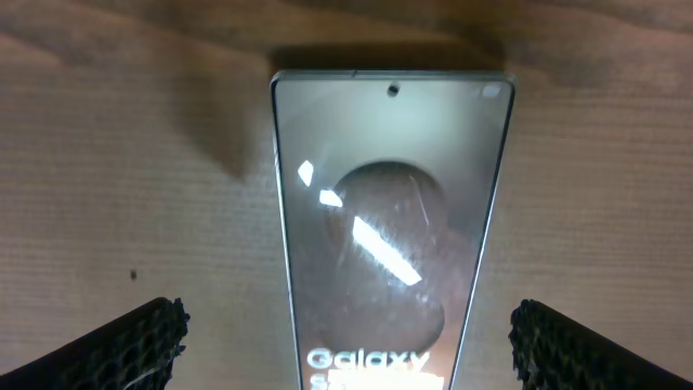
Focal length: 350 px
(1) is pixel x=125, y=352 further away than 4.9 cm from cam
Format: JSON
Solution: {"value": true}
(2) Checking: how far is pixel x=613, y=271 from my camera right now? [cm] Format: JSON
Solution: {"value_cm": 15.5}
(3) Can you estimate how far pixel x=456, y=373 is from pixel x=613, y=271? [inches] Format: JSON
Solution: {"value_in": 3.6}
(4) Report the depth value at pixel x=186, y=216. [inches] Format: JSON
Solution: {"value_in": 5.4}
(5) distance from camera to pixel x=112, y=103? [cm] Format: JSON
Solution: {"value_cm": 11.7}
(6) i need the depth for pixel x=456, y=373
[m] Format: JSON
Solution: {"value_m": 0.184}
